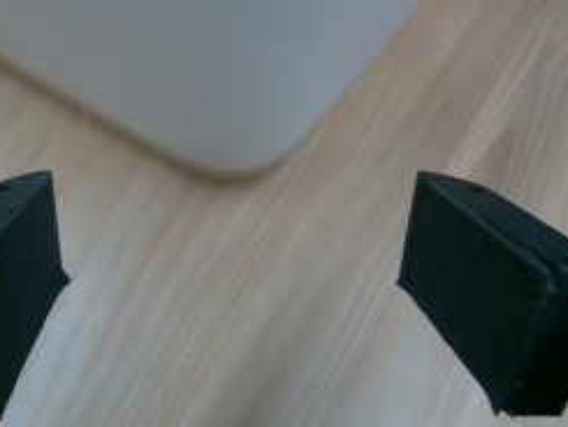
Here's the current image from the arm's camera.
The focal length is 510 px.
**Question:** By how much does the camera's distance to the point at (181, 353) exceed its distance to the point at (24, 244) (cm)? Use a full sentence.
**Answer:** The additional distance from the camera to the point at (181, 353), beyond the point at (24, 244), is 7.3 centimeters.

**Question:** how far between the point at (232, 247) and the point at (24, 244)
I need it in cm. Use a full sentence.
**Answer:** distance from the point at (232, 247) to the point at (24, 244) is roughly 10.2 centimeters

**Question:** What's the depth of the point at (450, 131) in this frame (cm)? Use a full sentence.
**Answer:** Along the camera's viewing axis, the point at (450, 131) is 23.0 centimeters out.

